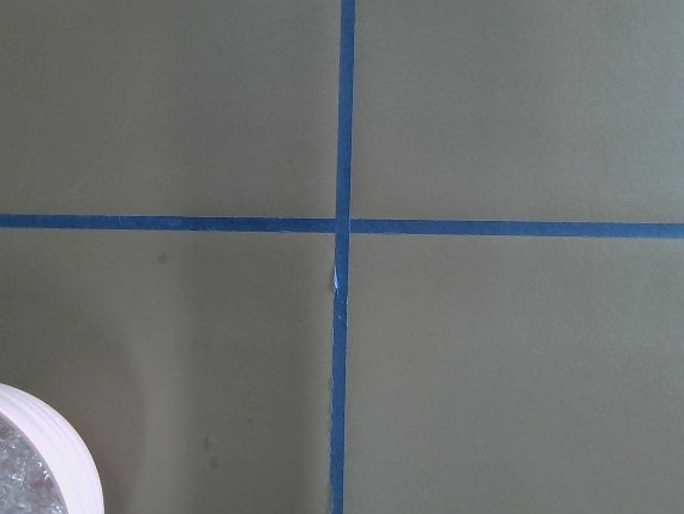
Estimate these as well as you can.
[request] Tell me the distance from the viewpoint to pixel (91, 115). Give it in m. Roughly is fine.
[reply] 0.41m
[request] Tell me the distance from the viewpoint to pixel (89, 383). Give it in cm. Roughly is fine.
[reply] 41cm
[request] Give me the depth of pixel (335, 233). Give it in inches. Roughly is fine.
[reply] 16in
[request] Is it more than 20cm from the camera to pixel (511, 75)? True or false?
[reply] True
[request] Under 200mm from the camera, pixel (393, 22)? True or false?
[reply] False
